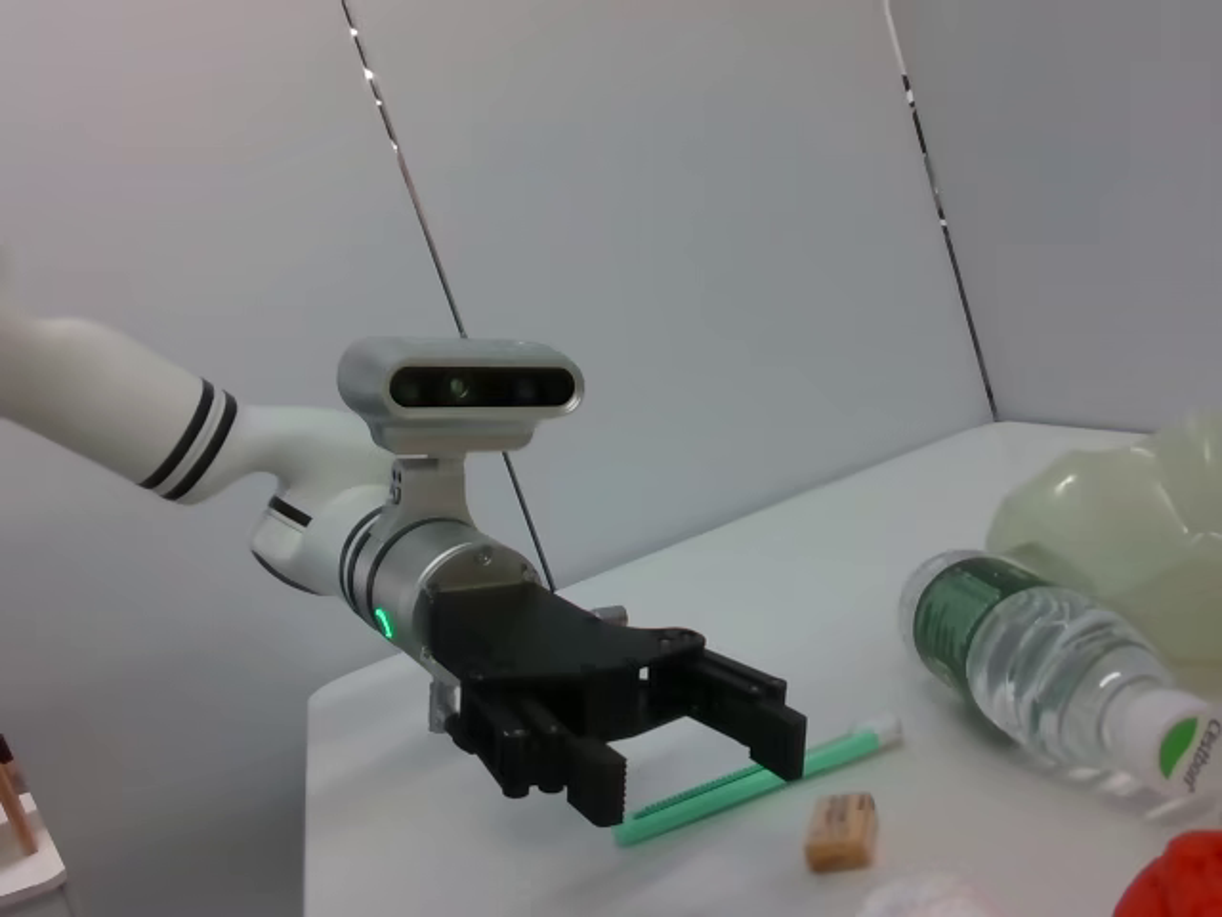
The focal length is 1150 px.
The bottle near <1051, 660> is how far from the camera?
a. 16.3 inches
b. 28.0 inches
a. 16.3 inches
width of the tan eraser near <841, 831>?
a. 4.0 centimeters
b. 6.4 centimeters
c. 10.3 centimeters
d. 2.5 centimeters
d. 2.5 centimeters
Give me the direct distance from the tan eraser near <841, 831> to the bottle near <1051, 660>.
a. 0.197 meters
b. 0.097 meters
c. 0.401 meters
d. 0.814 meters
b. 0.097 meters
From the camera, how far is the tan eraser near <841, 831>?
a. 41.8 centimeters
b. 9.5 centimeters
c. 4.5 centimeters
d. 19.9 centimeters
a. 41.8 centimeters
